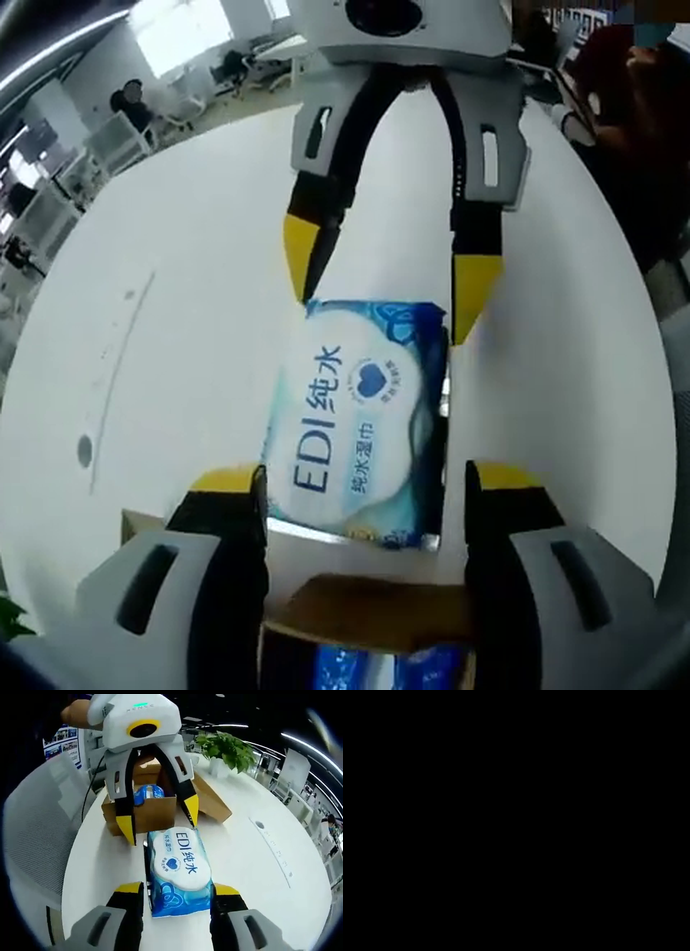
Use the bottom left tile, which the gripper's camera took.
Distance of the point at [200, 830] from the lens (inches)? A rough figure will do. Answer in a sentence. The depth of the point at [200, 830] is 11 in.
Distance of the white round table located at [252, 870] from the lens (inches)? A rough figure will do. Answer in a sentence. The depth of the white round table located at [252, 870] is 8 in.
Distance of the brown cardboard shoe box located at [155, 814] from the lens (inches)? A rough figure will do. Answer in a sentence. The depth of the brown cardboard shoe box located at [155, 814] is 9 in.
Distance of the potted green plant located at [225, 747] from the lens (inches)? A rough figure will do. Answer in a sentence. The depth of the potted green plant located at [225, 747] is 18 in.
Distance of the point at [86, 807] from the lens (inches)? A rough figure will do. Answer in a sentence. The depth of the point at [86, 807] is 13 in.
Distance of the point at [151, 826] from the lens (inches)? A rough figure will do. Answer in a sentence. The depth of the point at [151, 826] is 10 in.
